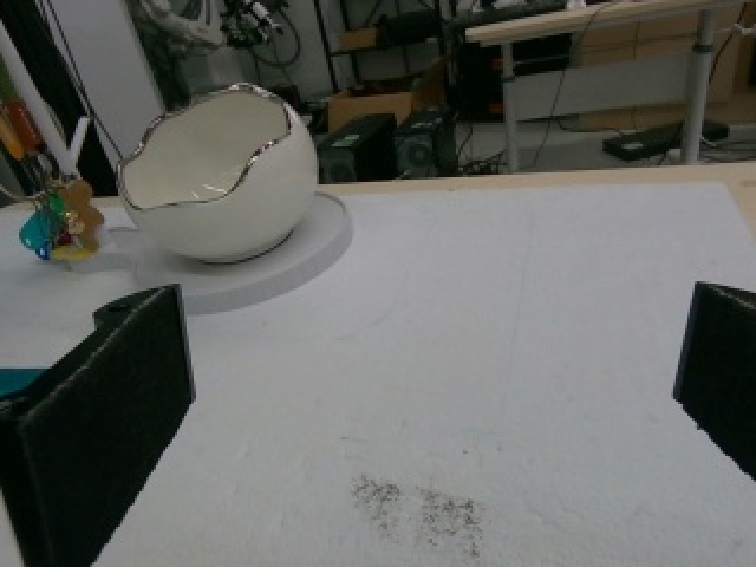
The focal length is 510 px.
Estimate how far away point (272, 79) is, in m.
3.206
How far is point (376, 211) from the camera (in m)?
0.421
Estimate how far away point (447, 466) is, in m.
0.199
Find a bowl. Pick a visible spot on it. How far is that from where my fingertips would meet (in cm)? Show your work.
Where the fingertips would meet: pixel (418, 322), depth ≈ 11.2 cm
Bowl: pixel (213, 178), depth ≈ 39.9 cm
Forward = object depth - fingertip depth = 39.9 - 11.2 = 28.7 cm
Right of the fingertips ≈ -13.6 cm
Down from the fingertips ≈ -9.1 cm
Distance = √(forward² + right² + down²) = √(28.7² + (-13.6)² + (-9.1)²) = 33.0 cm
